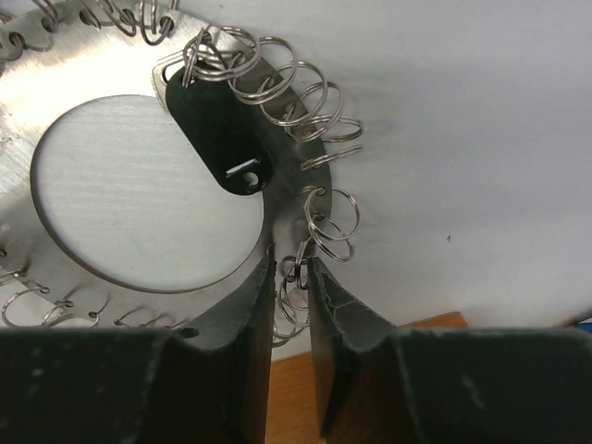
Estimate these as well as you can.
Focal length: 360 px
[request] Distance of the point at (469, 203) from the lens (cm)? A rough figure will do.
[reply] 15 cm
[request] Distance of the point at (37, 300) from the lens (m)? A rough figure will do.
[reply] 0.16 m
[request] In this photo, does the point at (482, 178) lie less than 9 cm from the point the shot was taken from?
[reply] No
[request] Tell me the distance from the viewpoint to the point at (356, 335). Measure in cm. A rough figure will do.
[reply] 7 cm
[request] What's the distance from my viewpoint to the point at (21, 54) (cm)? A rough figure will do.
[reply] 11 cm
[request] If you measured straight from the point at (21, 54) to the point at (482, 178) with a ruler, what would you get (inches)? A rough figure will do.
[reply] 7 in
